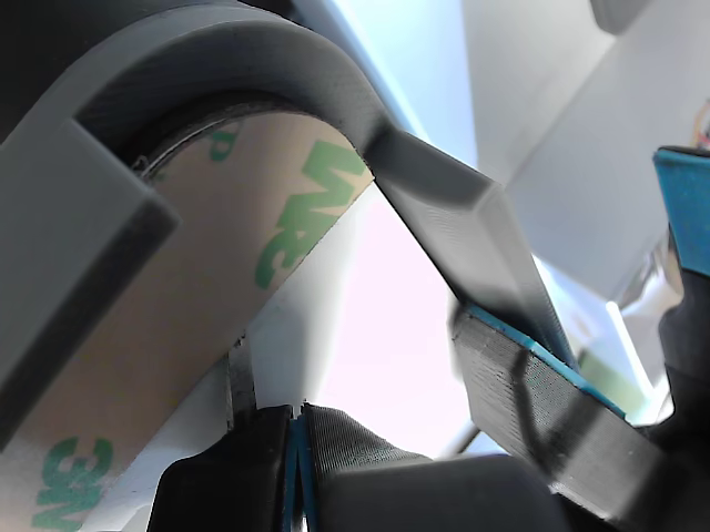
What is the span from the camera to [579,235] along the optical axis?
31.7 cm

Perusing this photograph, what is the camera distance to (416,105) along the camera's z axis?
0.273 meters

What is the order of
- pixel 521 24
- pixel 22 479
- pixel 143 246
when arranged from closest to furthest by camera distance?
pixel 143 246 < pixel 22 479 < pixel 521 24

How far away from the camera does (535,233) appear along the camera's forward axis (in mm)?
326

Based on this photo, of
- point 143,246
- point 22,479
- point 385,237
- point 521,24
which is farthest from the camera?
point 521,24

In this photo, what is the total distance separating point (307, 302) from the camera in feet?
0.393

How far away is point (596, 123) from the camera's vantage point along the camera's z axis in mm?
331

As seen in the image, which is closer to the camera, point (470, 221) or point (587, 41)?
point (470, 221)

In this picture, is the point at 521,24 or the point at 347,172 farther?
the point at 521,24

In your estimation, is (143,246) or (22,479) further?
(22,479)

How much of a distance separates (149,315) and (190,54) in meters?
0.034

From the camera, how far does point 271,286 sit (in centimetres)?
11.1

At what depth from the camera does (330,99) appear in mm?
109

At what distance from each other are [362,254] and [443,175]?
0.063 ft

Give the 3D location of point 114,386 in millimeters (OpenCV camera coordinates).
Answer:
(-34, 14, 98)

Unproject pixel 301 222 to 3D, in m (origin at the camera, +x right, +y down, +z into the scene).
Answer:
(-0.009, -0.009, 0.108)

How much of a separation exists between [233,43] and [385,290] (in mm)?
56

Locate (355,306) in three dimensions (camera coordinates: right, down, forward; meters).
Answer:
(-0.002, 0.004, 0.130)

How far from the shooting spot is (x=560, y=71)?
0.322 m

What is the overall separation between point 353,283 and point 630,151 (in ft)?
0.776

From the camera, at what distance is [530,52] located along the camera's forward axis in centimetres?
30.2

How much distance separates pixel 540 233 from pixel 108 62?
0.862 feet
